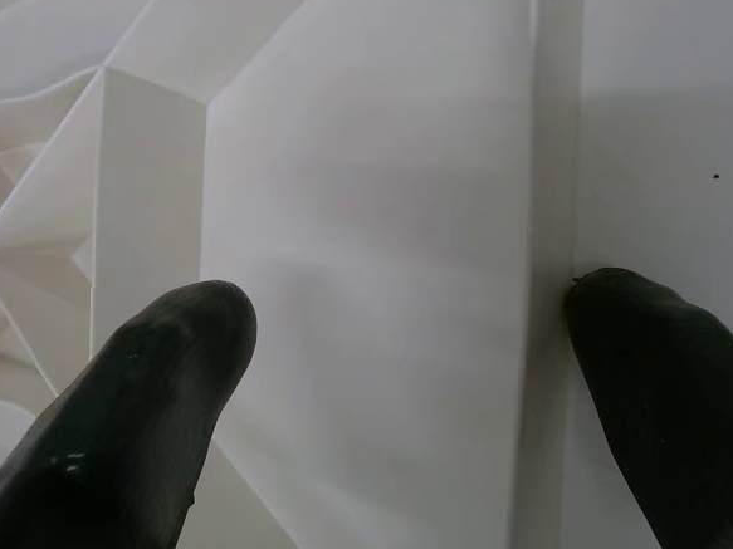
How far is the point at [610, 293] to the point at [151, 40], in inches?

5

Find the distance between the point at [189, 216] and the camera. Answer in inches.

6

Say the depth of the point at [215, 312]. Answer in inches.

3

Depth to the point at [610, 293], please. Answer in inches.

3

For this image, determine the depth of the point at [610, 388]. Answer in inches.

3

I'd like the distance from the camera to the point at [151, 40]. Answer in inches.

5

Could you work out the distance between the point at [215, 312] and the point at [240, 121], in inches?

4

